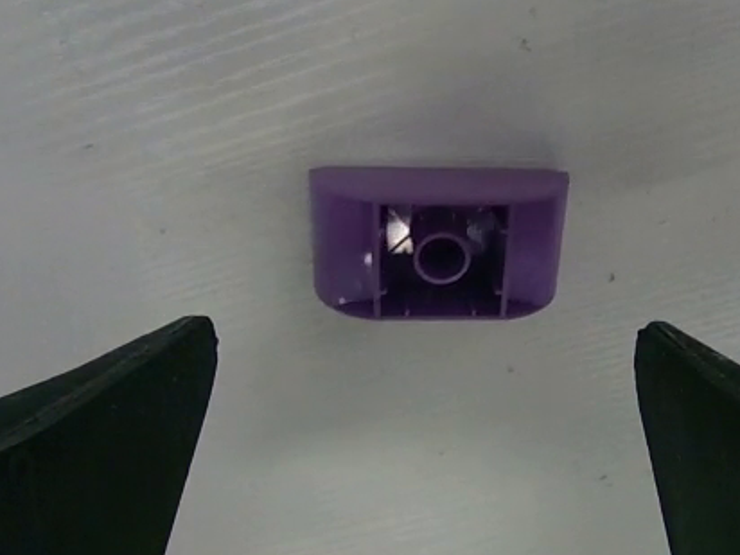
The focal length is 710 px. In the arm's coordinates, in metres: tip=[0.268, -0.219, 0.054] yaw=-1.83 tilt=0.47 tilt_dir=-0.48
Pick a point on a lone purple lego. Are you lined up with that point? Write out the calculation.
Lone purple lego: pixel (437, 245)
Going straight down, the gripper lands at: (414, 298)
Gap right in the image ≈ 0.006 m
Gap up in the image ≈ 0.012 m
Image right, in the arm's axes = (cos(yaw), sin(yaw)) = (cos(-1.83), sin(-1.83)) = (-0.256, -0.967)
Image up, in the arm's axes = (-sin(yaw), cos(yaw)) = (0.967, -0.256)
Move = gap right · image right + gap up · image up = 0.006 · (-0.256, -0.967) + 0.012 · (0.967, -0.256) = (0.010, -0.009) m
New position = tip + move = (0.268, -0.219) + (0.010, -0.009) = (0.278, -0.228) m
Distance to move = √(0.010² + (-0.009)²) = 0.013 m
Lined up (within 0.02 m)? 0.013 < 0.02, so yes
